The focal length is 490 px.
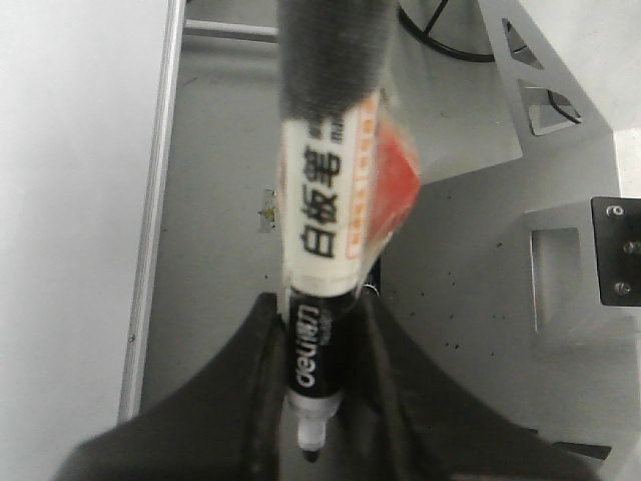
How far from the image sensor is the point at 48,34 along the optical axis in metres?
0.305

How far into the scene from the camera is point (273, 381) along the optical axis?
0.091 metres

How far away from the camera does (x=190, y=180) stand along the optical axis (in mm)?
1068

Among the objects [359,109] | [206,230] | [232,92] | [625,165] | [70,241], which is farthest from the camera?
[232,92]

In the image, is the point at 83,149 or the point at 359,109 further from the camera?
the point at 83,149

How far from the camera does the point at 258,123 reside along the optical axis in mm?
1114

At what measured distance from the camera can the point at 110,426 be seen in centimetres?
33.8

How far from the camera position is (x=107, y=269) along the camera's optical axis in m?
0.341

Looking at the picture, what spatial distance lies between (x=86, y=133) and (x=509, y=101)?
0.366m

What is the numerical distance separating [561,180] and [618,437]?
0.224m

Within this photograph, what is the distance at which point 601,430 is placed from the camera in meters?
0.416

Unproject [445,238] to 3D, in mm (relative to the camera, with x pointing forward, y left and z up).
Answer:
(674, -170, -28)

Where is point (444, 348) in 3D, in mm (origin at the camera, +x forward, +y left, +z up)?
(660, -164, -174)

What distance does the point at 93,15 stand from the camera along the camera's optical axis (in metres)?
0.336

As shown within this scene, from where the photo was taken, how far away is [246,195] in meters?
1.073

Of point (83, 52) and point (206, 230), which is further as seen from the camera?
point (206, 230)

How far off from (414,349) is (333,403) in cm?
3.1

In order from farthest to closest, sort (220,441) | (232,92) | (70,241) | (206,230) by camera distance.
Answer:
(232,92), (206,230), (70,241), (220,441)

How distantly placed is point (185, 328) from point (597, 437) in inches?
30.16

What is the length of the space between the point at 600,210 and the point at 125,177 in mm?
335

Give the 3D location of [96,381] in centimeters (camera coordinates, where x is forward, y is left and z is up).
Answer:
(32.9, 14.9, -10.8)

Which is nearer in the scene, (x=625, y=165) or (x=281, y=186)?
(x=281, y=186)

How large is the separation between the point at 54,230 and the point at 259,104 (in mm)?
860
